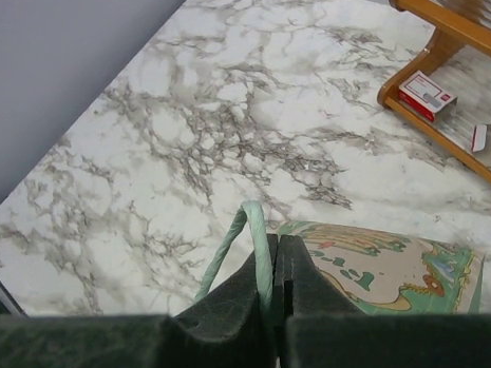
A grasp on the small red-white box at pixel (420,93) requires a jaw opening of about 1.7 inches.
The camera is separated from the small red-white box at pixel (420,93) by 20.9 inches.
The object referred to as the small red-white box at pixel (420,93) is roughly 2.8 inches long.
